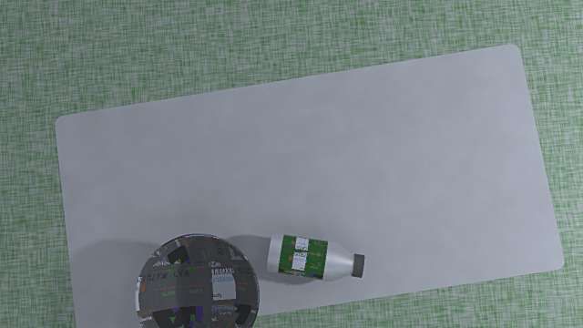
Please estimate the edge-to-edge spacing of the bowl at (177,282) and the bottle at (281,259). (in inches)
Approximately 0.8 inches
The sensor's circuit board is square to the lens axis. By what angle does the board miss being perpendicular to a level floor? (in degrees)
Approximately 83 deg
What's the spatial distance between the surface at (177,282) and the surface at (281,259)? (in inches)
Approximately 6.1 inches
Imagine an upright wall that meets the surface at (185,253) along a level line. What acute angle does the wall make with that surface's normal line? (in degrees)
Approximately 54 deg
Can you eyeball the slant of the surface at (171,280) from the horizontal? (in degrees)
Approximately 50 deg
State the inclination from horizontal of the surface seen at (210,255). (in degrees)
Approximately 51 deg
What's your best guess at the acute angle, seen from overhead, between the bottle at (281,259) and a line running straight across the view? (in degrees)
Approximately 9 deg
